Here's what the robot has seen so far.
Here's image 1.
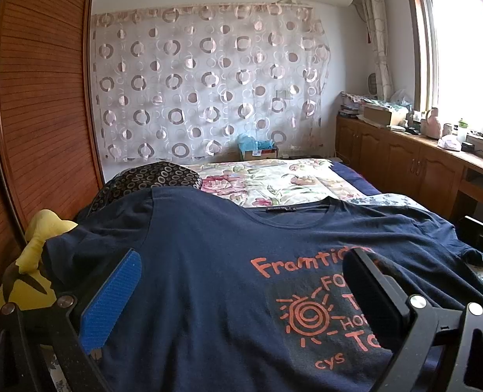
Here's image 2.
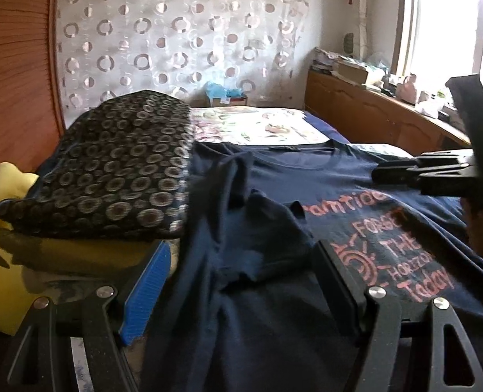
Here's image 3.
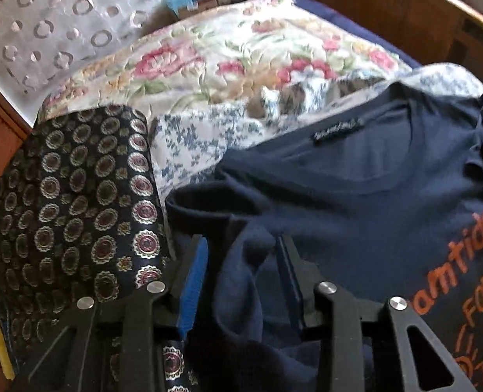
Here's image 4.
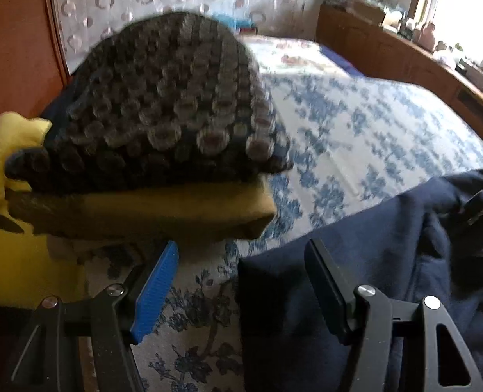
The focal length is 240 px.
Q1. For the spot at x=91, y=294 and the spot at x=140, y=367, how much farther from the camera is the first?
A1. 2.2 cm.

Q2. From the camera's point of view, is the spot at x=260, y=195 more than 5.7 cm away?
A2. yes

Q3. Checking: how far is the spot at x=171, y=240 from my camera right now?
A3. It's 11.0 cm away.

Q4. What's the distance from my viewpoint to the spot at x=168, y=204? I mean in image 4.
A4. About 11.7 cm.

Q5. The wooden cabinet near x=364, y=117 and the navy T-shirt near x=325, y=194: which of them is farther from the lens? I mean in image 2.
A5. It's the wooden cabinet.

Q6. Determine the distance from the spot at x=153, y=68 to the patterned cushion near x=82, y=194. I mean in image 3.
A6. Approximately 81.3 cm.

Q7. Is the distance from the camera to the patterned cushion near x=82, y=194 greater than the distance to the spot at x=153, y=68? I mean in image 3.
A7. no

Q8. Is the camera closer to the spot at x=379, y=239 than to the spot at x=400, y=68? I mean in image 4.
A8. yes

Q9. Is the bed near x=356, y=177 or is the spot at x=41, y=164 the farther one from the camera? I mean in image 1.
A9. I'd go with the bed near x=356, y=177.

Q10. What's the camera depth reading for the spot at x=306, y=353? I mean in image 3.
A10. About 12.6 cm.

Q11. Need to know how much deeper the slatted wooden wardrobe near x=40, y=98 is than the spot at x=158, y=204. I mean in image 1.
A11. 27.8 cm farther.

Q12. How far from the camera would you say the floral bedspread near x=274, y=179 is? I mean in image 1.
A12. Around 128.0 cm.

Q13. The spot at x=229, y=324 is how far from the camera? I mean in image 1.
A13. Looks like 22.9 cm.

